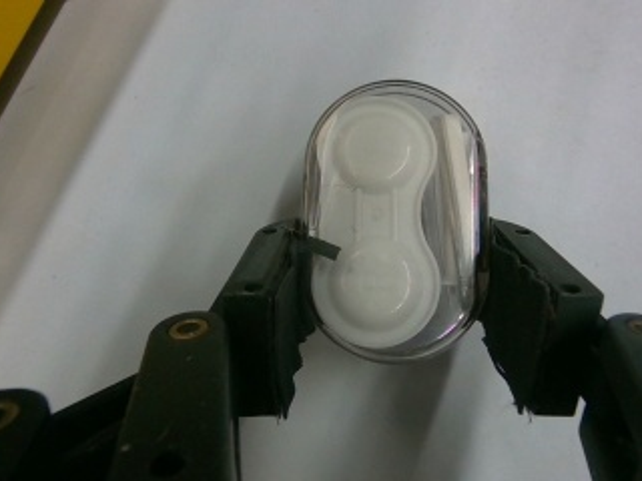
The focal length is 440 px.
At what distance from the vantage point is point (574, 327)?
0.066 meters

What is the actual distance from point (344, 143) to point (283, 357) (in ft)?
0.145

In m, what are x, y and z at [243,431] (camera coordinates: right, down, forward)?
(-0.020, 0.051, 0.117)

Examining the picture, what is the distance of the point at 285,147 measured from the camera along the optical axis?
0.136 metres

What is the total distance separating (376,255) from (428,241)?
0.42 inches

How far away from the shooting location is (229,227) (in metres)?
0.131

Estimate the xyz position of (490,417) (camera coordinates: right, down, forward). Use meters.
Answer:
(0.044, 0.046, 0.110)

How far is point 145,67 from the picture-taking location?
14.8cm

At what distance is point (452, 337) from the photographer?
0.085 metres

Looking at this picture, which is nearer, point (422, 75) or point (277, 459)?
point (277, 459)

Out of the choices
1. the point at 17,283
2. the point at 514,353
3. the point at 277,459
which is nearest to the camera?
the point at 514,353

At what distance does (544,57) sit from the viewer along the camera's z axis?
134mm

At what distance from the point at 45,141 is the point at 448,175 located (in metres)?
0.130

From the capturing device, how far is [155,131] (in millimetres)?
142

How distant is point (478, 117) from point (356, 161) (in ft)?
0.208

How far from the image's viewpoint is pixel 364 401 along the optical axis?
0.379 ft

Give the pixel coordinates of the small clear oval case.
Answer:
[392,215]

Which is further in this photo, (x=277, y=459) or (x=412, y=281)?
(x=277, y=459)
